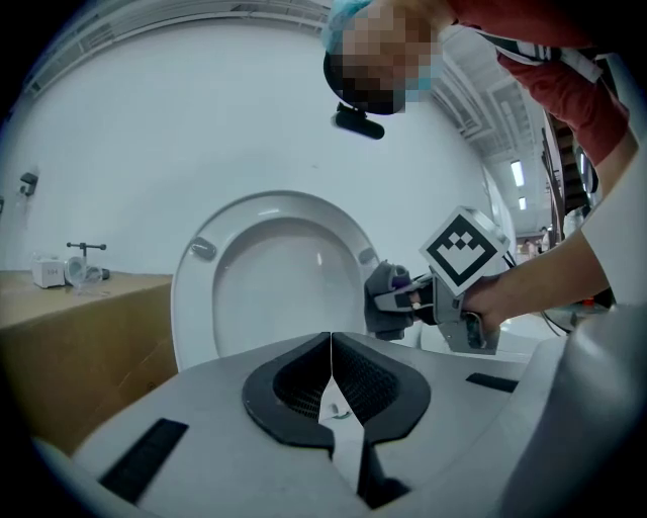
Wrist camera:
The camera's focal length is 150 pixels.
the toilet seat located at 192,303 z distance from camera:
161mm
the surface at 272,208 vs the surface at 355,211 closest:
The surface at 272,208
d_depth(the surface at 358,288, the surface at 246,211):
62mm
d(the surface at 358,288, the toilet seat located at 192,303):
260mm
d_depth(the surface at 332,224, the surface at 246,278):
56mm
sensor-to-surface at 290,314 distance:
231mm
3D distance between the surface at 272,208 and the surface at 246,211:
40mm
